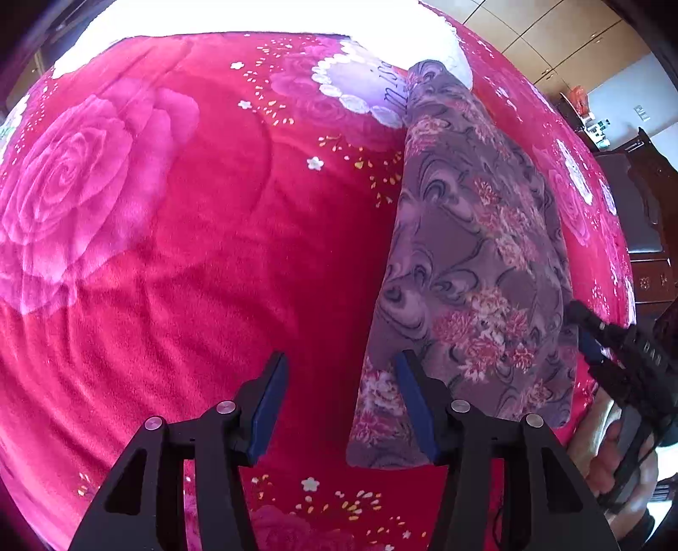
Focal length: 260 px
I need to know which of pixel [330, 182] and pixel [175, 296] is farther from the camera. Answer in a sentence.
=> Pixel [330, 182] sits farther back.
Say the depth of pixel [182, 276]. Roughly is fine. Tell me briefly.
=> About 14 cm from the camera.
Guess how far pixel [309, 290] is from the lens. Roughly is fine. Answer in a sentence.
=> It's about 16 cm away.
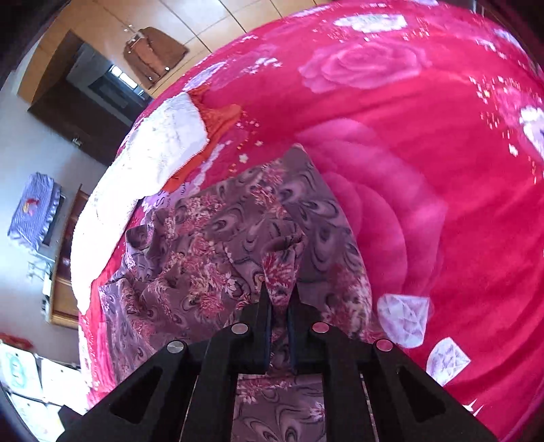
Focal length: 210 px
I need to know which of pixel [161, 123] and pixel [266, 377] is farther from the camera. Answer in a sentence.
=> Pixel [161, 123] sits farther back.
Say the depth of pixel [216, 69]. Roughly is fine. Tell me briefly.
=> About 54 cm from the camera.
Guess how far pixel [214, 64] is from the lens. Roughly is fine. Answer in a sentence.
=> It's about 60 cm away.
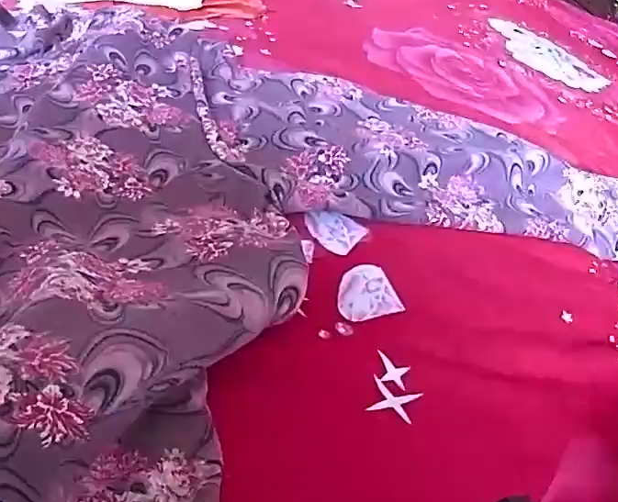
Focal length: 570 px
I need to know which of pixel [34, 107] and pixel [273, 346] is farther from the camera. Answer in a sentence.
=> Pixel [34, 107] sits farther back.
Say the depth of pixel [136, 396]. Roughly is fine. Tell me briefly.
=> About 19 cm from the camera.
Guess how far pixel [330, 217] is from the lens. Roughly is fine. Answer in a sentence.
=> It's about 34 cm away.
